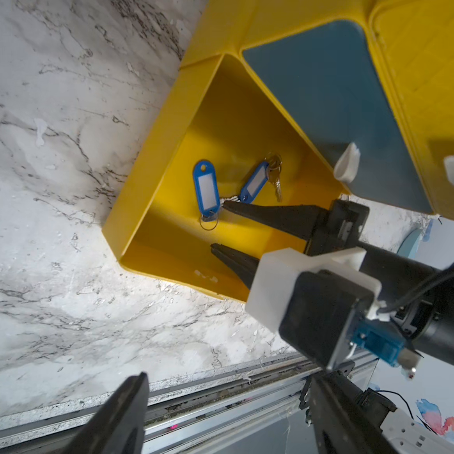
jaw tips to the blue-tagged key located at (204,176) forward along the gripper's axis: 17.4 centimetres.
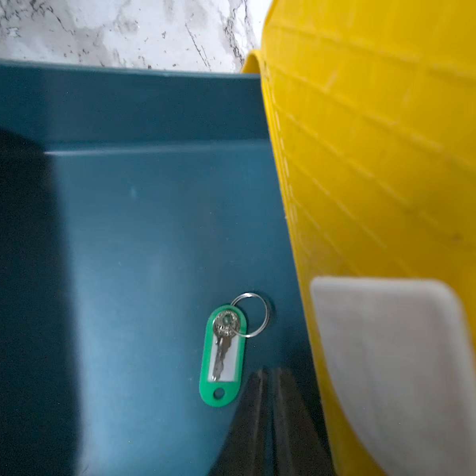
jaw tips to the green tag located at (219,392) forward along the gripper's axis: 2.9 centimetres.
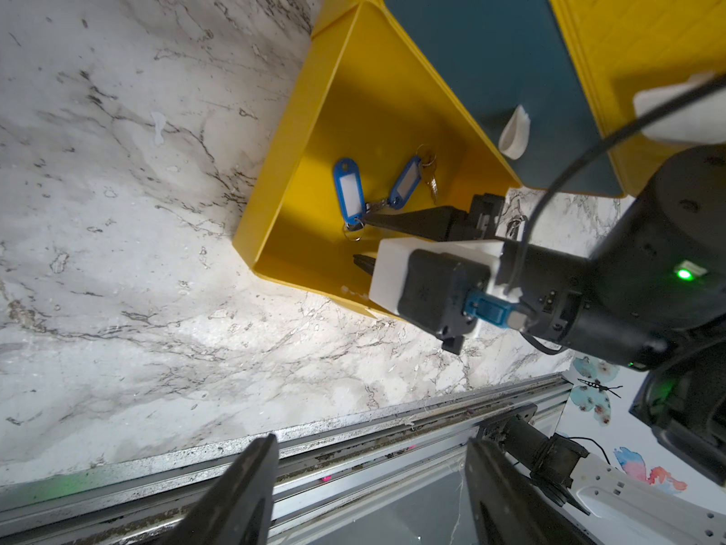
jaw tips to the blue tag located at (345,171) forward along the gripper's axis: 17.7 centimetres.
